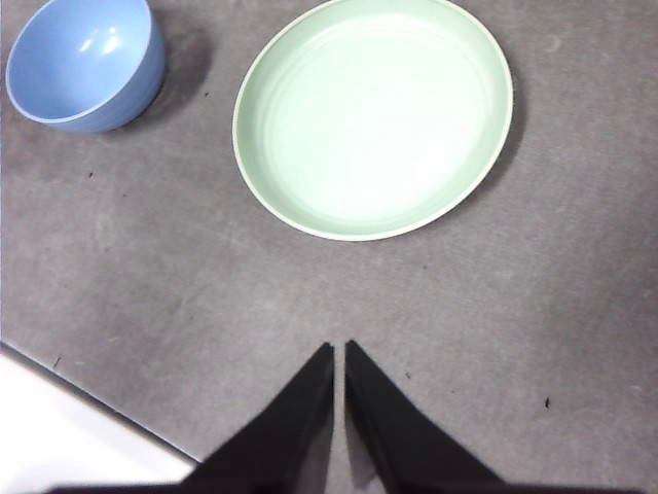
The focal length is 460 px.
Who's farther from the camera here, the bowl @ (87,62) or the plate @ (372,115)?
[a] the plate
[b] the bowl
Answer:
[b]
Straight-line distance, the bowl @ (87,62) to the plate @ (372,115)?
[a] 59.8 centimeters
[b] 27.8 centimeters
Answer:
[b]
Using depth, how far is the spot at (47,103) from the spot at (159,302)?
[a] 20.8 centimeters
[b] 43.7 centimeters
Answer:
[a]
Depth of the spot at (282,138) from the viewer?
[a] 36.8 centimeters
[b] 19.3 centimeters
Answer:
[a]
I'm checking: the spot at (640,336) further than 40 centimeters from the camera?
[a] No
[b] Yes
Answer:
[a]
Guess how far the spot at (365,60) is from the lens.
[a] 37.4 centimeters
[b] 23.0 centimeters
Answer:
[a]
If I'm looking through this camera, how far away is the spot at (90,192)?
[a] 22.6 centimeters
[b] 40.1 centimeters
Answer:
[b]
